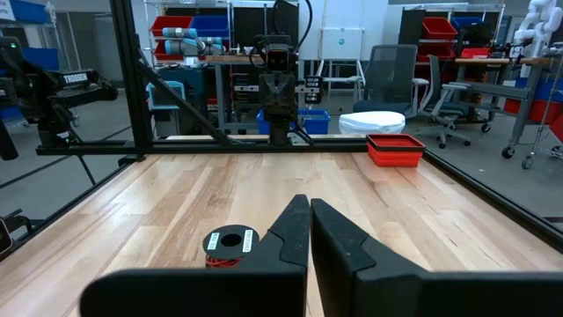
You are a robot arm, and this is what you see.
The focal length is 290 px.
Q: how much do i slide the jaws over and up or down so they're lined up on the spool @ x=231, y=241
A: Left by 2.9 in; down by 6.3 in.
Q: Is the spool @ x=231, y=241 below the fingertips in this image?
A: Yes.
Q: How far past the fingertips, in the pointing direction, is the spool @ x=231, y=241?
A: 7.7 in.
